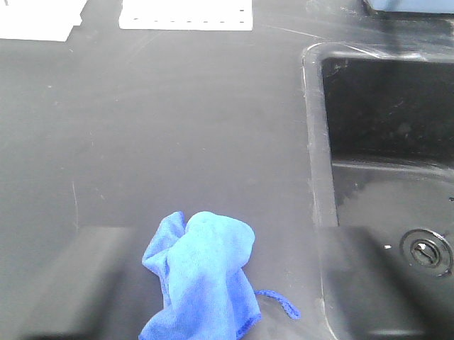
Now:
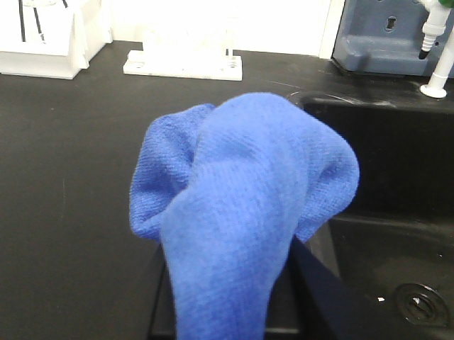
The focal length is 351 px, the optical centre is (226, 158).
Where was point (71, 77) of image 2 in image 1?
[64, 39]
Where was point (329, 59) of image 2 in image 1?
out of view
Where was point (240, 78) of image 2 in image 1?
[250, 27]
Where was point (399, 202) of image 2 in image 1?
[417, 150]
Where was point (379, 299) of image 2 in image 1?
[385, 246]
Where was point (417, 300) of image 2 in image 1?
[423, 246]
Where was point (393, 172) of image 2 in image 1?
[414, 123]
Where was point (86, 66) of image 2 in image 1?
[80, 22]
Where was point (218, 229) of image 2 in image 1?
out of view
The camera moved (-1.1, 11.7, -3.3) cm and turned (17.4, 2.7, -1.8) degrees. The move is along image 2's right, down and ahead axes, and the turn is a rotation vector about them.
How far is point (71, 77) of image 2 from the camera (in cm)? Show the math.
In image 1: (64, 39)
Lens distortion: small
With the camera's turn undone = (64, 39) rotated by (-17.4, -2.7, 1.8) degrees = (55, 144)
Shift in y = 144 - 77 = 67 px
Pixels from centre = 144 - 158 = -14 px
Depth = (focal length * move down - pixels from centre * move ahead) / shift = (351 * 11.7 - (-14) * (-3.3)) / 67 = (4106.7 - 46.2) / 67 = 4060.5 / 67 = 60.6 cm
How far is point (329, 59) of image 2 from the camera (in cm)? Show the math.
In image 1: out of view, so can't triangulate
Estimated depth: about 75.4 cm
